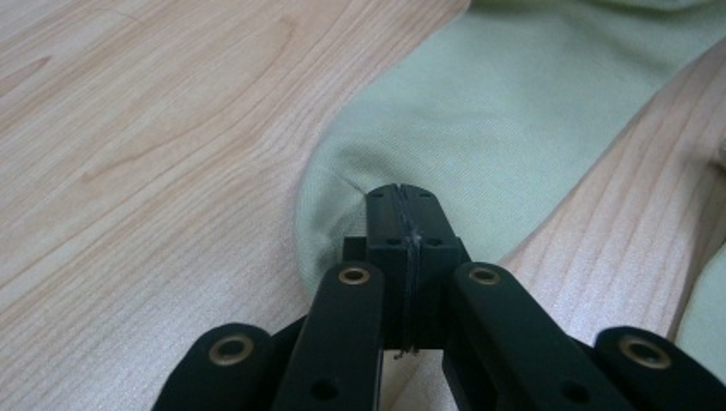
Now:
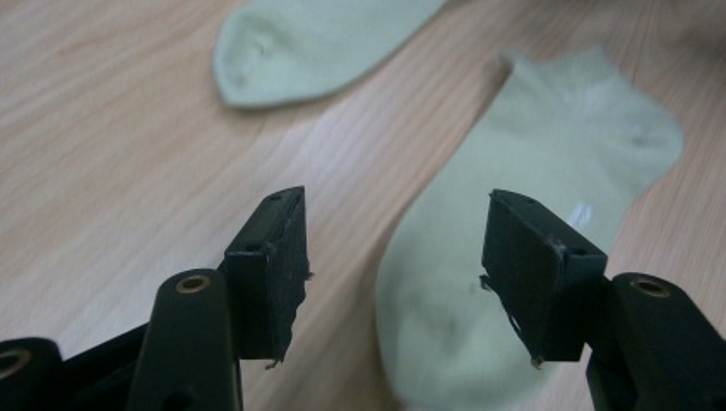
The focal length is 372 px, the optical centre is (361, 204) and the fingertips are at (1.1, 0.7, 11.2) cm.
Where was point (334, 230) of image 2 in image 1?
out of view
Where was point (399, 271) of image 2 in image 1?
out of view
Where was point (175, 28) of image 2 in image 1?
[236, 131]
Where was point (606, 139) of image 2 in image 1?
out of view
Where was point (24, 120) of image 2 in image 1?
[29, 296]
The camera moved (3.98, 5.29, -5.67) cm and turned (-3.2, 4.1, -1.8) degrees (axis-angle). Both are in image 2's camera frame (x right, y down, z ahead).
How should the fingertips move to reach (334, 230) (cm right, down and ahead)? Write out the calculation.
In image 1: out of view, so can't triangulate
Depth by eye ≈ 15.0 cm
Right of the camera = (x − centre x) × depth / focal length = (334 − 361) × 15.0 / 372 = -1.1 cm
Down from the camera = (y − centre y) × depth / focal length = (230 − 204) × 15.0 / 372 = 1.0 cm
Offset = (right, down, depth) − fingertips = (-1.1, 1.0, 15.0) − (1.1, 0.7, 11.2) = (-2.2, 0.3, 3.8) cm
Between the fingers? no
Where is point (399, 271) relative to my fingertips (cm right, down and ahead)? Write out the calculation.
In image 1: out of view, so can't triangulate
Depth by eye ≈ 14.3 cm
Right of the camera = (x − centre x) × depth / focal length = (399 − 361) × 14.3 / 372 = 1.5 cm
Down from the camera = (y − centre y) × depth / focal length = (271 − 204) × 14.3 / 372 = 2.6 cm
Offset = (right, down, depth) − fingertips = (1.5, 2.6, 14.3) − (1.1, 0.7, 11.2) = (0.4, 1.9, 3.1) cm
Between the fingers? no
